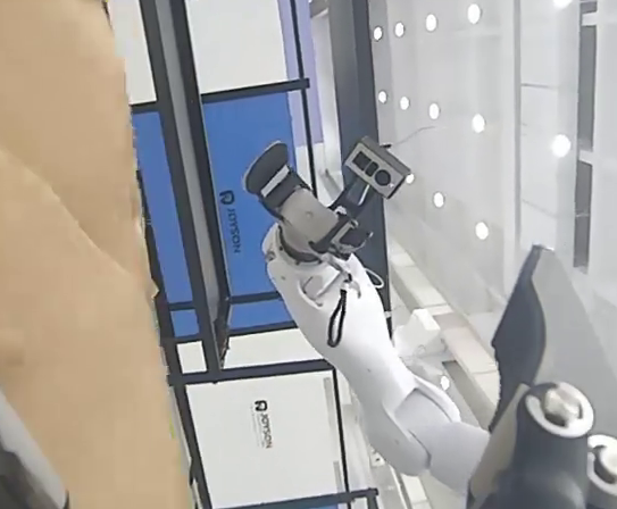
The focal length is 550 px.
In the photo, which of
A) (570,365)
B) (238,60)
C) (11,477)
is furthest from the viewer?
(238,60)

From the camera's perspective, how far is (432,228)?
6524 millimetres

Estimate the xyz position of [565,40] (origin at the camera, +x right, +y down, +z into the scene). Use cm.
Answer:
(218.0, -181.6, 464.8)

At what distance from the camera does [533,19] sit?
192.10 inches

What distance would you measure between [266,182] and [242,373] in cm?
65.7

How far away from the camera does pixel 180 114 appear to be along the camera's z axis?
0.977 m

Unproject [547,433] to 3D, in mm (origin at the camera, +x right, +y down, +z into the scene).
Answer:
(33, 24, 77)

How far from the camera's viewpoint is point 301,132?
3.039m

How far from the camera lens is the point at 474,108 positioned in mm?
5717

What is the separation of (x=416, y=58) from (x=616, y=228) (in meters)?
2.783

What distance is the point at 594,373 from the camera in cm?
9.4

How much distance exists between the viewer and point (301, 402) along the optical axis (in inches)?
138.44

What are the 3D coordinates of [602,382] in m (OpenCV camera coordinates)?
(0.048, 0.021, 0.093)

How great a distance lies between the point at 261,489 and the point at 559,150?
378.6cm

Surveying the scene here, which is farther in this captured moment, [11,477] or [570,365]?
[570,365]

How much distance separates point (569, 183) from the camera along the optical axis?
16.505 ft

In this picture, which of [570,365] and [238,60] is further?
[238,60]

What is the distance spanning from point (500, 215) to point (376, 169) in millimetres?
5368

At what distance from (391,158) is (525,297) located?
1.607 ft

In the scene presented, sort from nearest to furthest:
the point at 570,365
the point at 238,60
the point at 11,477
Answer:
the point at 11,477 → the point at 570,365 → the point at 238,60

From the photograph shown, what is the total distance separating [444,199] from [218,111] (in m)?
3.969

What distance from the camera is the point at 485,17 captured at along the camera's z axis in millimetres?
5275
